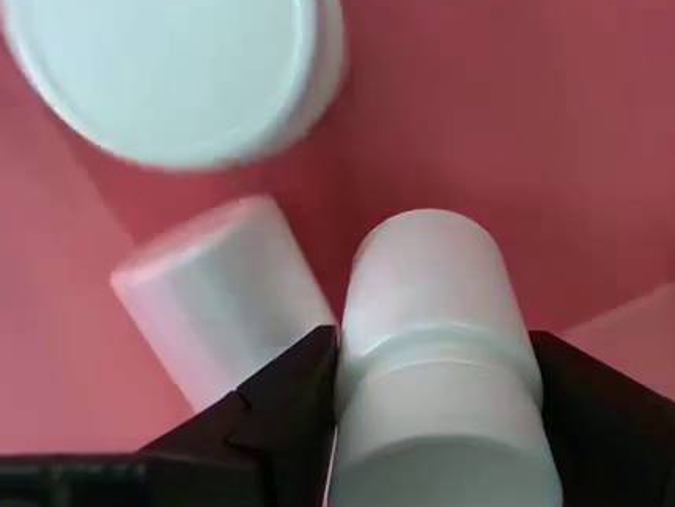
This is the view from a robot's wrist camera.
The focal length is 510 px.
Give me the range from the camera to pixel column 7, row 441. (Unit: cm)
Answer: About 17.2 centimeters
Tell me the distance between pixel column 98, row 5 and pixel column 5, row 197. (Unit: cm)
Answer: About 10.5 centimeters
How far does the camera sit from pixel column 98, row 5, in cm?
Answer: About 6.5 centimeters
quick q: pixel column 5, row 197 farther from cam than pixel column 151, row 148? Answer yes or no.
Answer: Yes
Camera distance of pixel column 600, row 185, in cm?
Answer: About 14.1 centimeters
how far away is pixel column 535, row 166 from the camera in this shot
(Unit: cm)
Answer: About 14.0 centimeters
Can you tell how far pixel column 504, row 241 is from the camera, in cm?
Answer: About 14.6 centimeters
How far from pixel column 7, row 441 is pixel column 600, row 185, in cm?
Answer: About 20.0 centimeters
